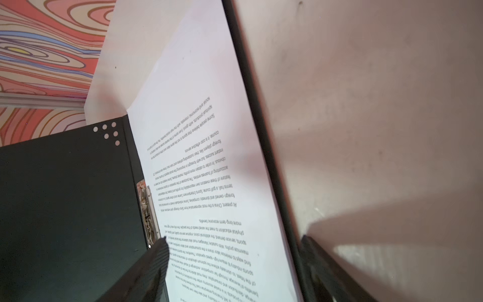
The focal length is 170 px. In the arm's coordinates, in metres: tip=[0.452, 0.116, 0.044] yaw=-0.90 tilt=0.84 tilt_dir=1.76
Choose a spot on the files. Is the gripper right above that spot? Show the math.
Files: pixel (208, 156)
Going straight down, the gripper lands at: (259, 226)
Error right in the image ≈ -0.051 m
Error up in the image ≈ 0.039 m
Image right, in the arm's axes = (cos(yaw), sin(yaw)) = (cos(-0.90), sin(-0.90)) = (0.622, -0.783)
Image up, in the arm's axes = (-sin(yaw), cos(yaw)) = (0.783, 0.622)
Move = error right × image right + error up × image up = -0.051 × (0.622, -0.783) + 0.039 × (0.783, 0.622) = (-0.001, 0.064) m
New position = tip + move = (0.452, 0.116) + (-0.001, 0.064) = (0.451, 0.180) m
Length of the move = √((-0.001)² + 0.064²) = 0.064 m
Lined up (within 0.02 m)? 0.064 ≥ 0.02, so no
